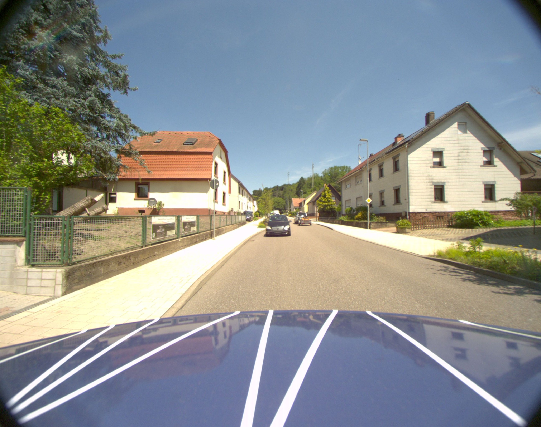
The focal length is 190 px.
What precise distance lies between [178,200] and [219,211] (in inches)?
197

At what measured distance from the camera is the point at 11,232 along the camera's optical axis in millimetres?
3303

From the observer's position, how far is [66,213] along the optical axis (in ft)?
17.1

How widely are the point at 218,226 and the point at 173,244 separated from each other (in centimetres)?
619

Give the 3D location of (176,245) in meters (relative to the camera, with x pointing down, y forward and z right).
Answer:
(1.13, 7.11, -3.54)

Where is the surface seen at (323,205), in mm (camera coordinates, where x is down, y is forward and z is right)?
(-1879, 35072, 9605)

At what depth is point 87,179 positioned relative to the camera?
4.55 m

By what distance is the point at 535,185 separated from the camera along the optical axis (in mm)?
20437

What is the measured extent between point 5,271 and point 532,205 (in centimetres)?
2301

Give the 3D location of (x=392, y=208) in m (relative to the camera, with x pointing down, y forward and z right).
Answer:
(-0.69, 18.85, 12.00)

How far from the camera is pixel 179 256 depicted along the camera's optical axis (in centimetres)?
695

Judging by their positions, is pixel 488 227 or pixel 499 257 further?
pixel 488 227

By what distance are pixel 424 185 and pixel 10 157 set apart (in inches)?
881

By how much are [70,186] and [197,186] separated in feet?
48.3

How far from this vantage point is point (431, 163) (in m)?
16.4

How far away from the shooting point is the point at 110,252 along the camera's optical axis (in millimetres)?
4771

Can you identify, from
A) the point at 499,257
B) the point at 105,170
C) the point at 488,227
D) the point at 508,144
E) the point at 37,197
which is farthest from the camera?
the point at 508,144

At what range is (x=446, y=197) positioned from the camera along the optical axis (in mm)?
16337

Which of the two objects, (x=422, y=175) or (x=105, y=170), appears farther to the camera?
(x=422, y=175)

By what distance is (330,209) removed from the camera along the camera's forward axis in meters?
35.1

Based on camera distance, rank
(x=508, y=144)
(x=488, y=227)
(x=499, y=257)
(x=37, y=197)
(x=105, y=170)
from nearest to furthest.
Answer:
(x=37, y=197), (x=499, y=257), (x=105, y=170), (x=488, y=227), (x=508, y=144)

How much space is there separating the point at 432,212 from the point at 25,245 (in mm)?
22644

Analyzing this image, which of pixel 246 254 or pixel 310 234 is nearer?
pixel 246 254
